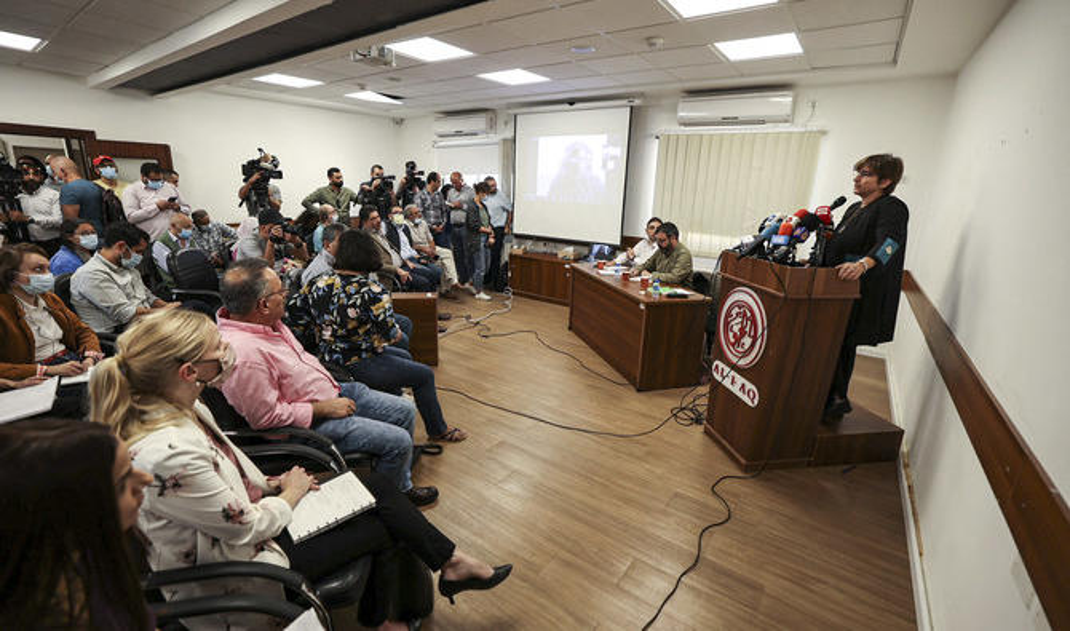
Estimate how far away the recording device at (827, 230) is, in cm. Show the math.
Endpoints: (840, 195), (814, 266)
True size ≈ 39.8 cm
Size in pixels = √((840 − 814)² + (266 − 195)²) = 76 px
Focal length ≈ 440 px
Distance = focal length × true size ÷ size in pixels = 440 × 39.8 ÷ 76 = 230.4 cm
